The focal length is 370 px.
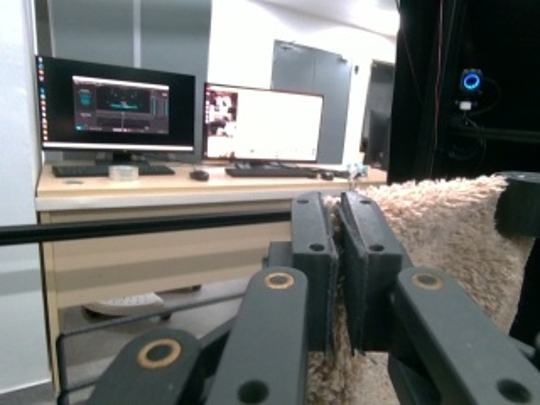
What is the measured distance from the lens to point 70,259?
1261 mm

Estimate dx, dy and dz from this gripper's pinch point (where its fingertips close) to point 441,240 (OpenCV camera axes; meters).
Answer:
(0.055, 0.008, 0.037)

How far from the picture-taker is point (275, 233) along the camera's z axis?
1.621 m

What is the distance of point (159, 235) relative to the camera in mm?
1385

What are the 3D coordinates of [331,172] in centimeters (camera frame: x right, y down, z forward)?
(32.2, -15.3, 189.0)

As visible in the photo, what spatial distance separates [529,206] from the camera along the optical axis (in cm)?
14.0

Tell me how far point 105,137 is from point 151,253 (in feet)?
1.792

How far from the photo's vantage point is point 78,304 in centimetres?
130.0

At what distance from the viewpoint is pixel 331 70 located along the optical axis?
4.873 meters

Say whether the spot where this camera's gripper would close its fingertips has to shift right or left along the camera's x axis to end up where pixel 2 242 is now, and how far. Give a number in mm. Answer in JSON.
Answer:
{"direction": "left", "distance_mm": 622}

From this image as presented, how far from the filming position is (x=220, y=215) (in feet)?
3.655

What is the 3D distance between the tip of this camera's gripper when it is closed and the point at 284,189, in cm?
142.5

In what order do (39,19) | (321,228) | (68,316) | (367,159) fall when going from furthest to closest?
(367,159) → (68,316) → (39,19) → (321,228)

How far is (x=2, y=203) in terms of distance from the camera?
1100 mm

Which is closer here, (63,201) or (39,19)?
(63,201)

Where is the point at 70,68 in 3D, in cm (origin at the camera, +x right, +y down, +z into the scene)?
(-76.7, -51.7, 145.6)

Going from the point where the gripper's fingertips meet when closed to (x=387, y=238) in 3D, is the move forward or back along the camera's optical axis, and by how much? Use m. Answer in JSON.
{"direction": "back", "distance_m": 0.030}

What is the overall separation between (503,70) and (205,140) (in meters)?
1.267

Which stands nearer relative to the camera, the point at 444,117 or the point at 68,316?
the point at 444,117

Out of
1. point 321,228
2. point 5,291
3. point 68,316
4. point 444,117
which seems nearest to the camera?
point 321,228

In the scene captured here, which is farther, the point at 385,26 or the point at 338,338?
the point at 385,26

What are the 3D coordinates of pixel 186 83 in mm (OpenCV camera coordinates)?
(-371, -532, 1664)

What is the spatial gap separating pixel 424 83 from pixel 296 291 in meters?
1.548

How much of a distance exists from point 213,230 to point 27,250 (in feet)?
1.992

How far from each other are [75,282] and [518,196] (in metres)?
1.398

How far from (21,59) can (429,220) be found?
1.259m

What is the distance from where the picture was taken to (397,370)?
71mm
